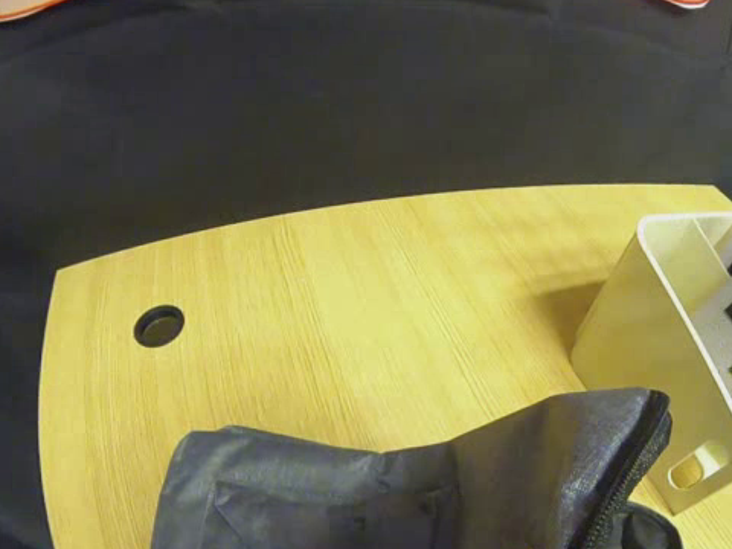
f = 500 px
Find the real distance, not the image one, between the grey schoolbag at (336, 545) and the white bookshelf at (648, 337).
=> 12.4in
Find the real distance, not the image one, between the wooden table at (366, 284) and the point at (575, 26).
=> 16.4in
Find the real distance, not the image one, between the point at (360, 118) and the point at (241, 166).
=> 5.7in
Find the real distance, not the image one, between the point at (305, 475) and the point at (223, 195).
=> 15.0in
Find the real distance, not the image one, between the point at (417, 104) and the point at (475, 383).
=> 14.2in
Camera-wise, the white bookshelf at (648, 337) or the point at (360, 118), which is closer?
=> the white bookshelf at (648, 337)
